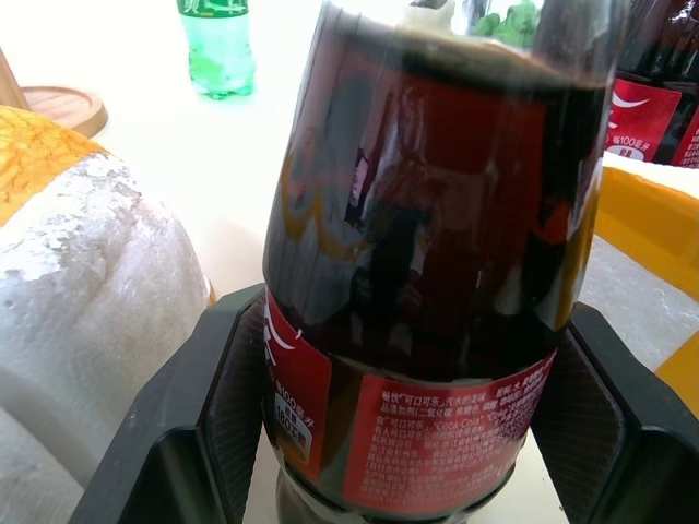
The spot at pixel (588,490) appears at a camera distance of 6.5 centimetres.
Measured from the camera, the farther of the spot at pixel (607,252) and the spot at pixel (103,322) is the spot at pixel (607,252).
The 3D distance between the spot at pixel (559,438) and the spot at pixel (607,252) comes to 6.0 centimetres.
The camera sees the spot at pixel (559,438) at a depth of 7.3 centimetres.
